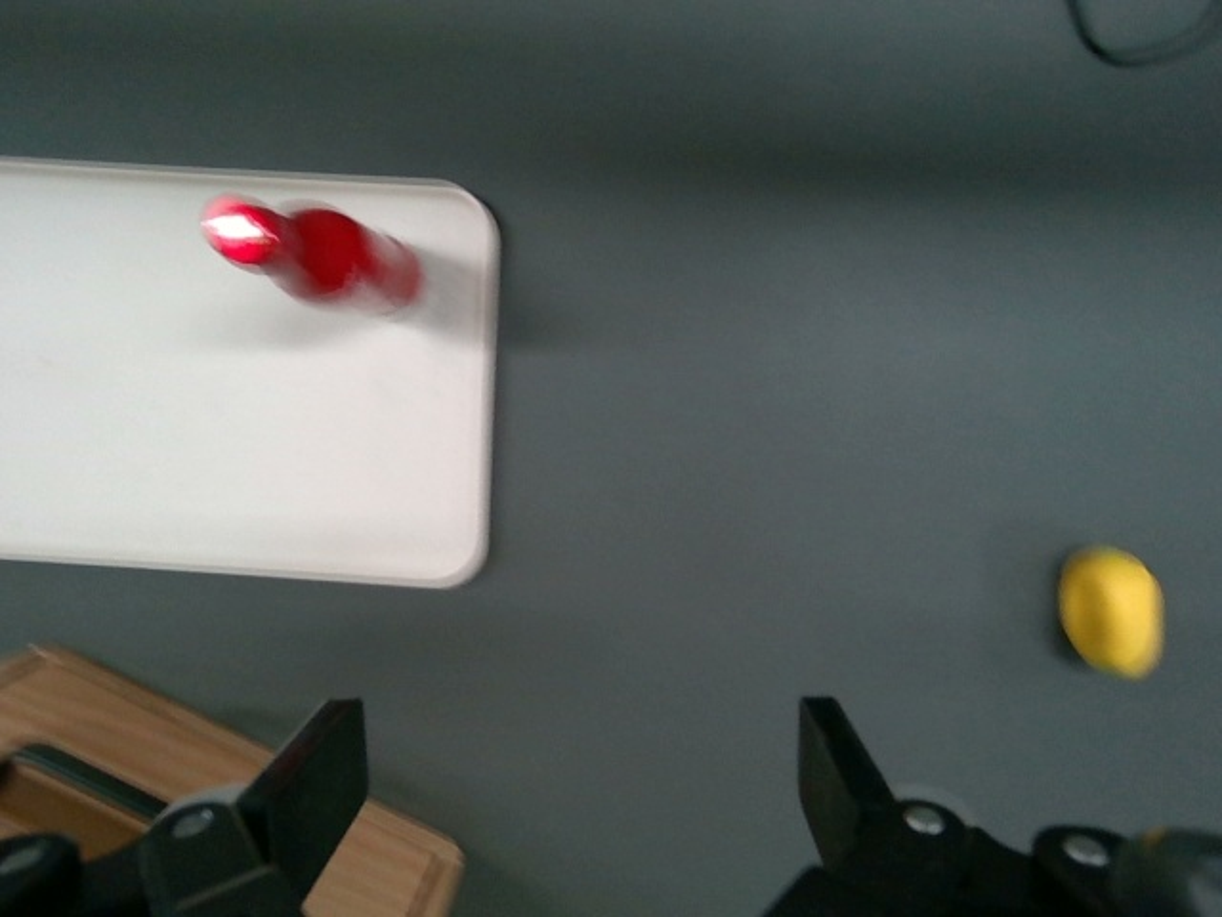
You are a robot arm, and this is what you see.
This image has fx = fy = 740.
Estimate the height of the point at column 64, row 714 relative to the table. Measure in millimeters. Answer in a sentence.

It's 57 mm up.

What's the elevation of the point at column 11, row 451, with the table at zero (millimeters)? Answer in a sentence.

Its height is 0 mm.

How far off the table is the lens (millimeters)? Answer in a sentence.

It's 506 mm up.

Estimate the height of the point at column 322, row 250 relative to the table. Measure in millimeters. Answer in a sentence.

Its height is 132 mm.

